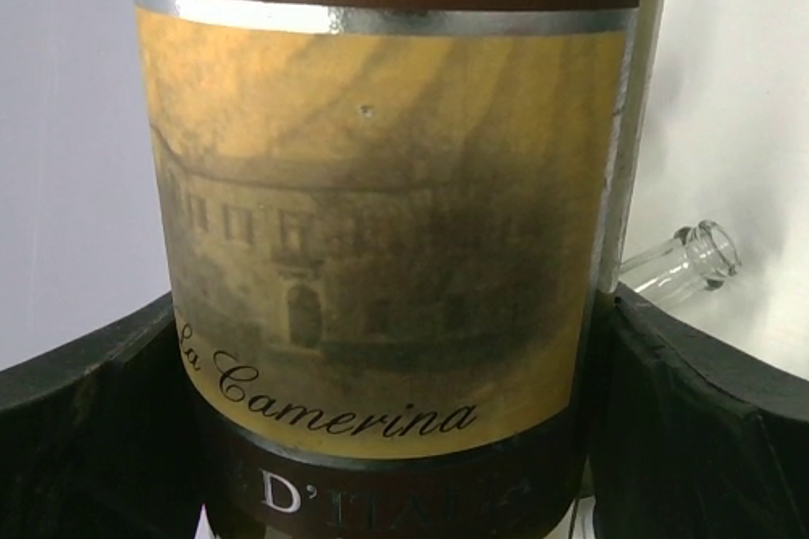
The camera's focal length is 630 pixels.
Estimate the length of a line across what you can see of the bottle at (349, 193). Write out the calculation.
Actual size ≈ 6.2 cm
Endpoints: (160, 193), (620, 193)
Apparent size = 620 − 160 = 460 px
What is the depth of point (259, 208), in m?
0.073
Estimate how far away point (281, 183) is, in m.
0.071
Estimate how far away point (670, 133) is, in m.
0.349
